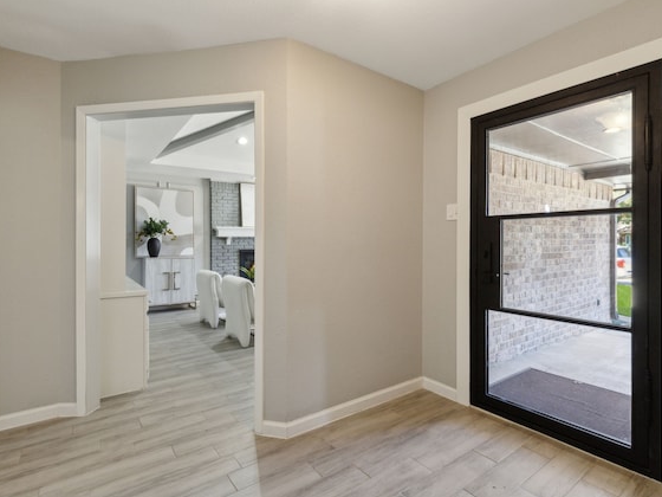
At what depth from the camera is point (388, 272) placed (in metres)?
2.66

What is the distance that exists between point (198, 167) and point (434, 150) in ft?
15.1

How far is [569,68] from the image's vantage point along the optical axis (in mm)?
2083

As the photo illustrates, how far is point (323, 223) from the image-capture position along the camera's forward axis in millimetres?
2285

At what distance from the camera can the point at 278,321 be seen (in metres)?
2.13

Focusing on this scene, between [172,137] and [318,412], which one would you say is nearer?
[318,412]

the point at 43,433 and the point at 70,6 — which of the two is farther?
the point at 43,433

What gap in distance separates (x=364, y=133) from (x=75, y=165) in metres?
1.97

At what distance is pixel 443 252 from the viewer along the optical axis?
2.74 meters

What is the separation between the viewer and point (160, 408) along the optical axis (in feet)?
8.05

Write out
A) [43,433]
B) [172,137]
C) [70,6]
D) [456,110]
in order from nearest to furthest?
[70,6]
[43,433]
[456,110]
[172,137]

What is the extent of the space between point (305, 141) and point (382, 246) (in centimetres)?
96

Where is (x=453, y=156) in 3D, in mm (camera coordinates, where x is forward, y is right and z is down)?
(2653, 907, -685)

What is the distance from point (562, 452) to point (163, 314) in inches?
216

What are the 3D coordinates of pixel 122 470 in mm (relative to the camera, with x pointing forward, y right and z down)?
(1771, -1091, 1156)

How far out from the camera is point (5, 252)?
209cm

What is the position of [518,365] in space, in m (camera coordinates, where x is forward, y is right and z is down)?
(2.78, 1.44, 0.90)

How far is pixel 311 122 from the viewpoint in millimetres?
2197

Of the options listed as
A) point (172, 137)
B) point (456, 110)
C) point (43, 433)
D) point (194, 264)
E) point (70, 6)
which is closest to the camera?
point (70, 6)

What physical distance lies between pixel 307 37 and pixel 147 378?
110 inches

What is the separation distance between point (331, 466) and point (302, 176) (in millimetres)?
1644

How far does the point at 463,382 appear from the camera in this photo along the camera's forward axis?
2603mm
